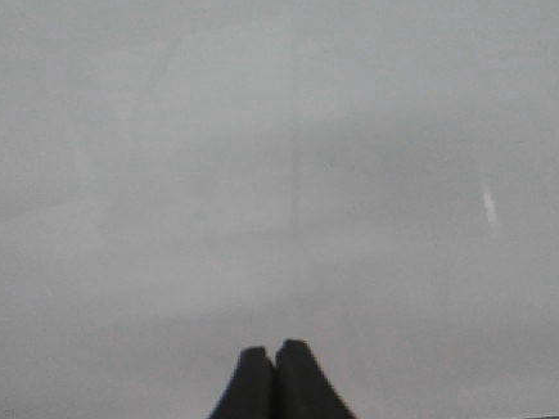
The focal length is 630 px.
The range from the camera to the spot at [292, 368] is 101 mm.
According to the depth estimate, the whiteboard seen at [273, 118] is 236 mm from the camera.
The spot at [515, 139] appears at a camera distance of 231 mm.
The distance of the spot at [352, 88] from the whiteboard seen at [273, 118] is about 32 mm.
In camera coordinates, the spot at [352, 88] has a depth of 227 mm.
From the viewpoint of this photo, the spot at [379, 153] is 237 mm away.
